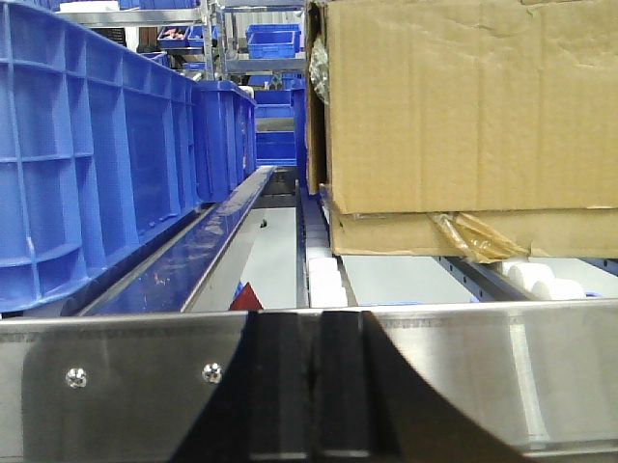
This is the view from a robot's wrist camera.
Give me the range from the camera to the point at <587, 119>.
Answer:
About 33.4cm.
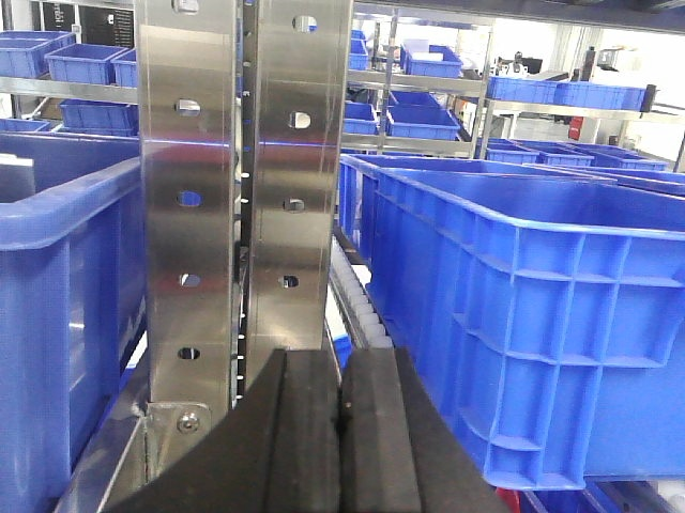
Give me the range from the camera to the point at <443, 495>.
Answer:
About 7.0cm.
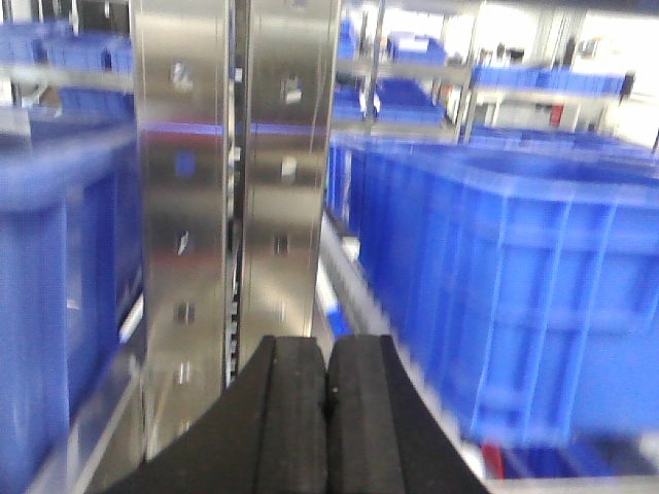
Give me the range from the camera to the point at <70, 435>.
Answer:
About 27.1cm.
